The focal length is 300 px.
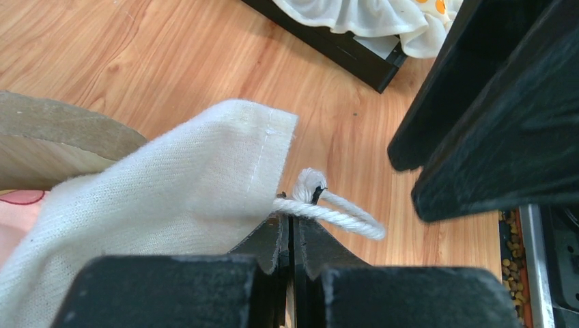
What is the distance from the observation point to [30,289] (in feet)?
0.245

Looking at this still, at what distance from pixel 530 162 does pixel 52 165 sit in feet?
0.441

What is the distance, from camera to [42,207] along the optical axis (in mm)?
86

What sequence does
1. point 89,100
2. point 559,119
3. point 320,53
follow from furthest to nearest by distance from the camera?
point 320,53 → point 89,100 → point 559,119

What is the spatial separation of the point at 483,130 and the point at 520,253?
0.277 metres

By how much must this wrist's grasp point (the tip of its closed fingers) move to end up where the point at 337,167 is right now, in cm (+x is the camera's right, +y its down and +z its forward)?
(3.9, -1.7, 10.9)

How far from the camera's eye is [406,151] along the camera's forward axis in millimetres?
117

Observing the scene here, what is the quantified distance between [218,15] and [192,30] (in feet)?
0.115

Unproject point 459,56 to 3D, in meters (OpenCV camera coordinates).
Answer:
(0.057, -0.038, 0.101)

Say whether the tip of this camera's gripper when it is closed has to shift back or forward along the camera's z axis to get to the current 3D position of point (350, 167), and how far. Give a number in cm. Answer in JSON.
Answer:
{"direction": "forward", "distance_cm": 11.1}

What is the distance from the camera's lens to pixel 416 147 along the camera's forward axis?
117mm

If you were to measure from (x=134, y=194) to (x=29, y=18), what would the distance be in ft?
0.960

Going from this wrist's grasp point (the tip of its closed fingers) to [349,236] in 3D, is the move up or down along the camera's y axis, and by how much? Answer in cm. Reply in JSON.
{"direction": "down", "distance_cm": 3.7}

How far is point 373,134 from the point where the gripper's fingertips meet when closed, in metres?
0.159

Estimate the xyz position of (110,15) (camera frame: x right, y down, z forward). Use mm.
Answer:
(-175, -144, 278)

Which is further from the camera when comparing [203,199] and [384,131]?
[384,131]

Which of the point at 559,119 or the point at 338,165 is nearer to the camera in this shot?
the point at 559,119

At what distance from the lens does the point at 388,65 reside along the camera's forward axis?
27.3cm

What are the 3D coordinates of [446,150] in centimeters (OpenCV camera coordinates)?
(4.2, -0.5, 8.2)

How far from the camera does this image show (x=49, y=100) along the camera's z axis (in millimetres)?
79

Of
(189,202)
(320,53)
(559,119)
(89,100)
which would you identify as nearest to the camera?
(559,119)

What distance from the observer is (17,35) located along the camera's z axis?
0.250 m

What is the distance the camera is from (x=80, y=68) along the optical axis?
24.9cm

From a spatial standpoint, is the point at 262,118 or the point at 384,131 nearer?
the point at 262,118

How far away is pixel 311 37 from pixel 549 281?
31.3 centimetres

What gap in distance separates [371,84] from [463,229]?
16.1 cm

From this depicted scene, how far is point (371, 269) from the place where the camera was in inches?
1.33
